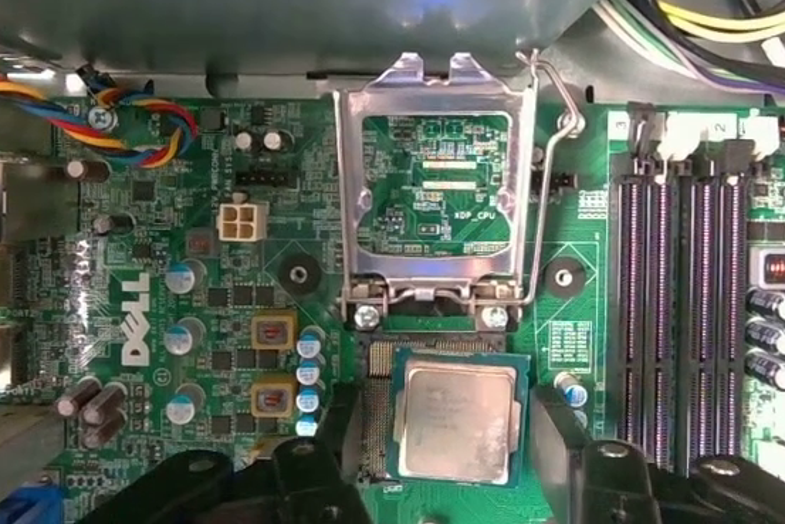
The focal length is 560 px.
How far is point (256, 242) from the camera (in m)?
0.16
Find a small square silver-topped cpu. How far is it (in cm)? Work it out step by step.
Pixel: (459, 412)
Endpoints: (397, 416), (520, 427)
Size in pixels = √((520 - 397)² + (427 - 416)²) = 123 px
Actual size ≈ 3.4 cm
Distance = focal length · actual size / size in pixels = 560 · 3.4 / 123 = 15.5 cm
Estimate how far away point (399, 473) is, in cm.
15.3
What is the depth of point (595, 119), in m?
0.16
